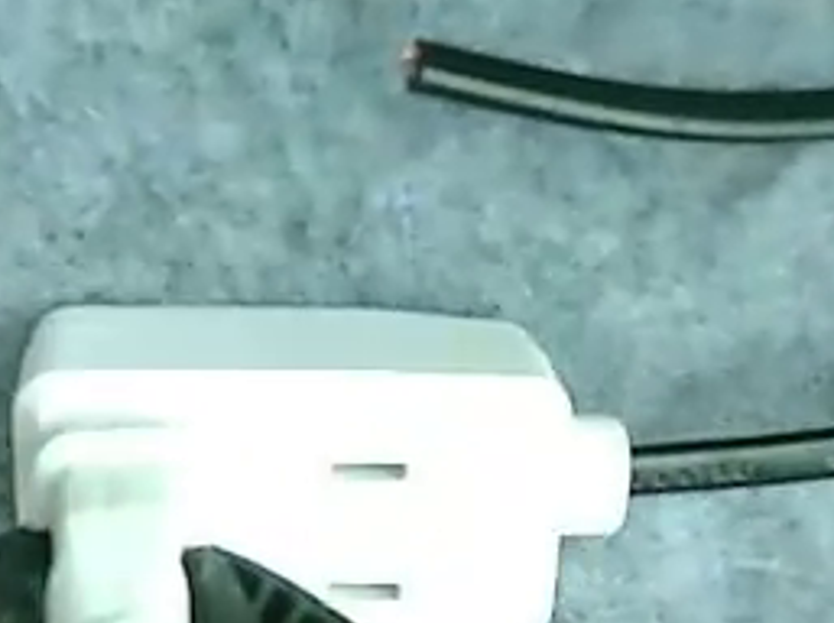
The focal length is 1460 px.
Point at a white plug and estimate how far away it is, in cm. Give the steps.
Location: (400, 462)
Edges: (14, 460), (626, 498)
Size in the image = sqrt((626 - 14)**2 + (498 - 460)**2) = 613 px
Actual size ~ 5.8 cm
Depth = focal length * actual size / size in the image = 1460 * 5.8 / 613 = 13.8 cm
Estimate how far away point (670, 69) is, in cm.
14.1
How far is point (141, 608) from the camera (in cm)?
11.5
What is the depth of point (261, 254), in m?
0.145
